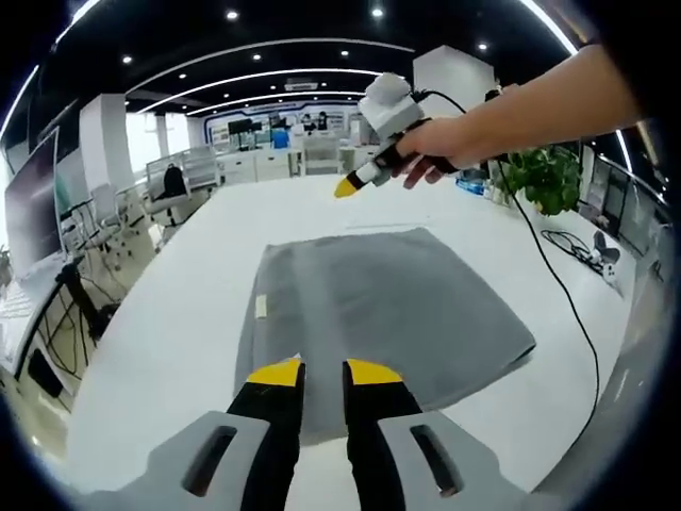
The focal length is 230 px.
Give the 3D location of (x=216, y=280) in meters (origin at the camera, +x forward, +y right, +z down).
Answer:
(0.347, -0.200, 0.035)

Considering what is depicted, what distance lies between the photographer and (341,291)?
326 mm

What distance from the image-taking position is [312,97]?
5180 millimetres

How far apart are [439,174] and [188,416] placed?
1.419 feet

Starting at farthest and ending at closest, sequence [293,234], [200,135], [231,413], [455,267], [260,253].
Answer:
1. [200,135]
2. [293,234]
3. [260,253]
4. [455,267]
5. [231,413]

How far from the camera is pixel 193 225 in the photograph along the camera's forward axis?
0.571 metres

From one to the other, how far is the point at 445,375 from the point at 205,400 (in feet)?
0.836

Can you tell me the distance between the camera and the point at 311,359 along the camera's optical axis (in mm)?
229

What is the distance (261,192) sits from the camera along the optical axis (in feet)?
2.696

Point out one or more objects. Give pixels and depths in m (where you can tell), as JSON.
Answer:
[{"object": "black cable", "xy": [571, 306]}, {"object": "white table", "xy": [181, 319], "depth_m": 0.266}]

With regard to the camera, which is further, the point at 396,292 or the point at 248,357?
the point at 396,292

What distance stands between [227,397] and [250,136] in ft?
19.970

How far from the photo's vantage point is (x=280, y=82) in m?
4.508

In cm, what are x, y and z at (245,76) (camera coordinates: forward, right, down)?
(354.6, -201.9, -418.5)

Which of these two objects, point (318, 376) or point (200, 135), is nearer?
point (318, 376)

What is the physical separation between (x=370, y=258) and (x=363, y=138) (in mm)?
3408

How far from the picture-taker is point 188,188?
78.02 inches

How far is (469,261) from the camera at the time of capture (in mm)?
387
